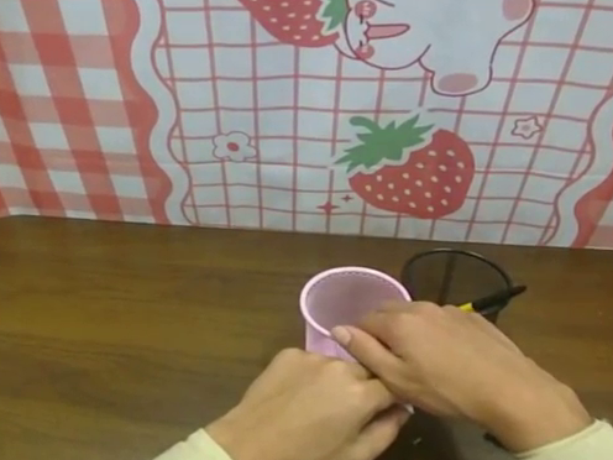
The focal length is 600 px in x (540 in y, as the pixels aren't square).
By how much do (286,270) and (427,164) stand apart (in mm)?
200

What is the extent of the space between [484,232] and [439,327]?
31.4 cm

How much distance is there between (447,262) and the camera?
0.572 metres

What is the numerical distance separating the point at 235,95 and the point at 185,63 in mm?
61

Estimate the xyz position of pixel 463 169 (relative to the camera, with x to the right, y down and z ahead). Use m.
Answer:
(0.162, -0.071, 0.642)

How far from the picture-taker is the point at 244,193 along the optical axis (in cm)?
68.8

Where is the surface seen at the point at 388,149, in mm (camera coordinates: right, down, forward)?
(83, -93, 629)

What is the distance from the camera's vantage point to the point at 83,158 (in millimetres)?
656

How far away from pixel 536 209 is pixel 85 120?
19.52 inches

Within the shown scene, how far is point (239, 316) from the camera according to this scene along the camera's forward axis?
61.7 cm

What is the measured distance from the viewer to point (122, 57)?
21.44 inches

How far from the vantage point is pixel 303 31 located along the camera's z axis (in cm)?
53.5

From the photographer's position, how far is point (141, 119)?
1.973 feet

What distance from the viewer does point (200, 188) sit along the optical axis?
684mm

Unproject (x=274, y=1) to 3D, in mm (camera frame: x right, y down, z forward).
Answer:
(-28, -219, 507)

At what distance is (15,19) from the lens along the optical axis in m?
0.525
